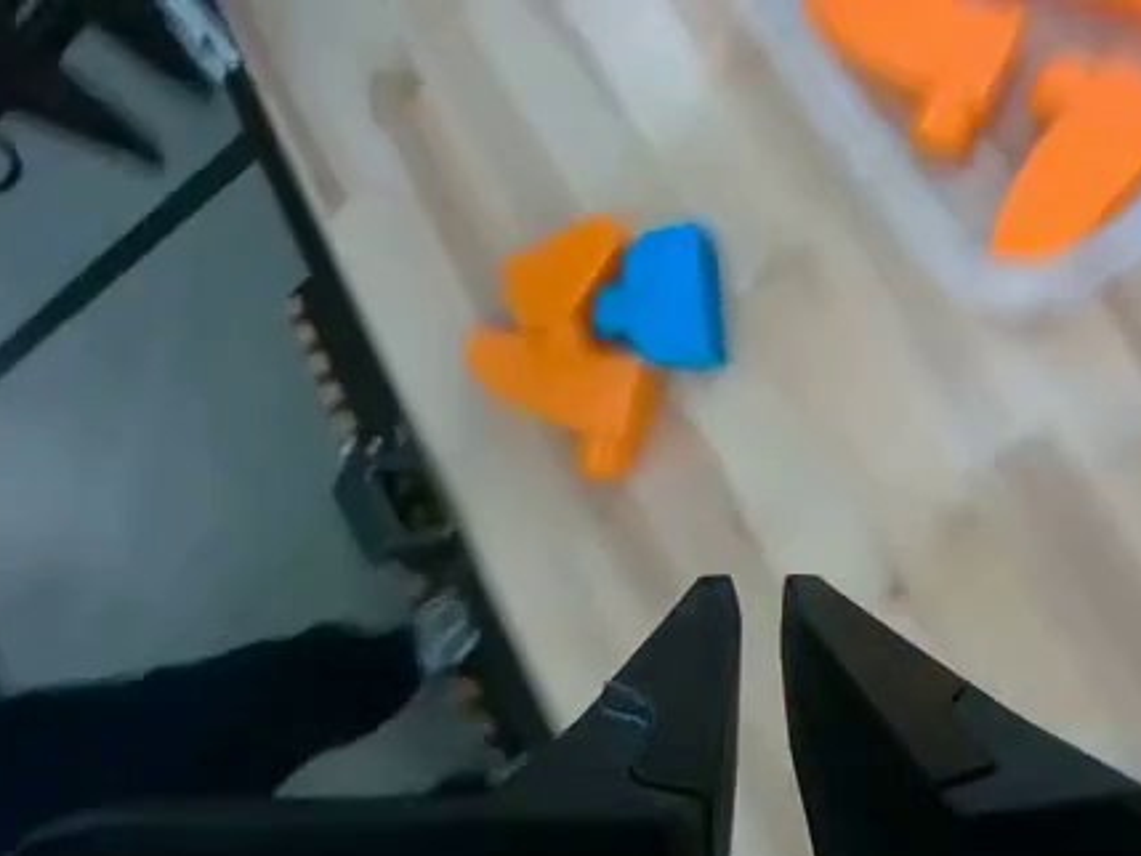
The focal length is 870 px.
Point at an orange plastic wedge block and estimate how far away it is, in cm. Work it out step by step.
Location: (1113, 110)
Edges: (1072, 246), (1123, 65)
Apparent span = sqrt((1123 - 1072)^2 + (246 - 65)^2) = 188 px
Physical span ≈ 7.2 cm
Depth = focal length * physical span / apparent span = 870 * 7.2 / 188 = 33.3 cm
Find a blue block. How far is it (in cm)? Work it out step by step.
Location: (658, 307)
Edges: (658, 229), (658, 365)
Apparent span = 365 - 229 = 136 px
Physical span ≈ 6.2 cm
Depth = focal length * physical span / apparent span = 870 * 6.2 / 136 = 39.7 cm
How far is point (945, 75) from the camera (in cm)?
34.6
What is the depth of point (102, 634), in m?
1.75
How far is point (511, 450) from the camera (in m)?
0.45
